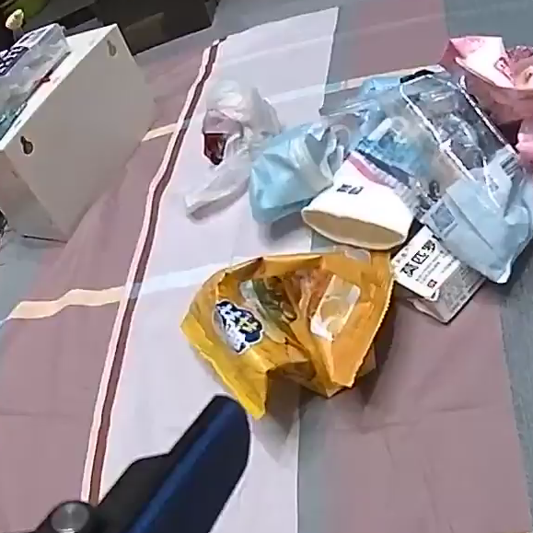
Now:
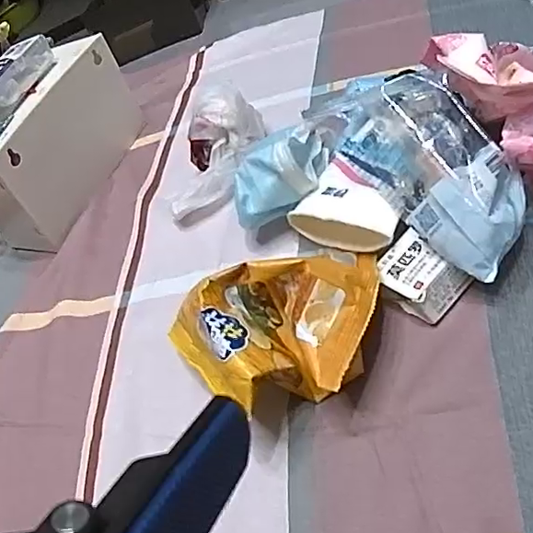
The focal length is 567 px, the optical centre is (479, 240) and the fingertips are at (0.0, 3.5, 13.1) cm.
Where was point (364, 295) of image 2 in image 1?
[378, 293]
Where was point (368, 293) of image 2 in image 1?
[383, 290]
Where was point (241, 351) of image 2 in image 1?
[256, 344]
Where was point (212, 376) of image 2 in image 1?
[225, 368]
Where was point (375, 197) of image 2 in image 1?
[390, 196]
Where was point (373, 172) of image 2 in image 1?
[389, 171]
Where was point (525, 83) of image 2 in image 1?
out of view
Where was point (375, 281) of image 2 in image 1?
[389, 278]
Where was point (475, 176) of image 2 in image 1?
[491, 178]
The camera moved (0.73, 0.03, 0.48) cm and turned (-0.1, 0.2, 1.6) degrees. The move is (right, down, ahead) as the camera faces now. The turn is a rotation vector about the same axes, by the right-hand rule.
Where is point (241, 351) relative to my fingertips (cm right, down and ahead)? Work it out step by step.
Match in image 1: (256, 344)
Lens distortion: too large to triangulate
Depth by eye ≈ 26.4 cm
Right of the camera ≈ -12.0 cm
Down from the camera ≈ 5.6 cm
From the fingertips = (right, down, depth) − fingertips = (-12.0, 5.6, 26.4) − (0.0, 3.5, 13.1) = (-12.0, 2.1, 13.3) cm
Would the fingertips close on that exact spot? no
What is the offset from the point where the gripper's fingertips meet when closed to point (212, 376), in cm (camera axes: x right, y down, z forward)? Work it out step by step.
Match in image 1: (225, 368)
Lens distortion: too large to triangulate
Depth by eye ≈ 27.8 cm
Right of the camera ≈ -14.6 cm
Down from the camera ≈ 7.4 cm
From the fingertips = (right, down, depth) − fingertips = (-14.6, 7.4, 27.8) − (0.0, 3.5, 13.1) = (-14.6, 3.9, 14.7) cm
Would the fingertips close on that exact spot? no
